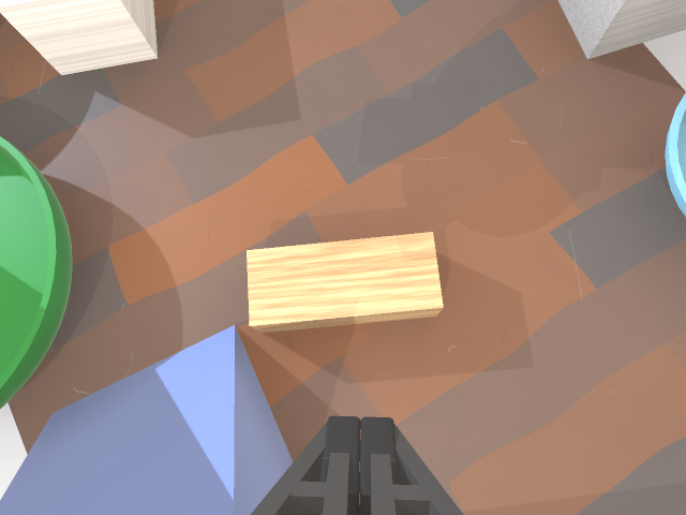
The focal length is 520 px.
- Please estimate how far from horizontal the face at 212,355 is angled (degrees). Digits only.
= 56
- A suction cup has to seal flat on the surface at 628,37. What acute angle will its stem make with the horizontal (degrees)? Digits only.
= 0
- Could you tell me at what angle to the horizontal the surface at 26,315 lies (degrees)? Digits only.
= 0
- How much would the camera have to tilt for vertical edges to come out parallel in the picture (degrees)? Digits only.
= 75
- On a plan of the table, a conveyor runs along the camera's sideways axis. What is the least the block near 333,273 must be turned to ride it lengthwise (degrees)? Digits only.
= 5
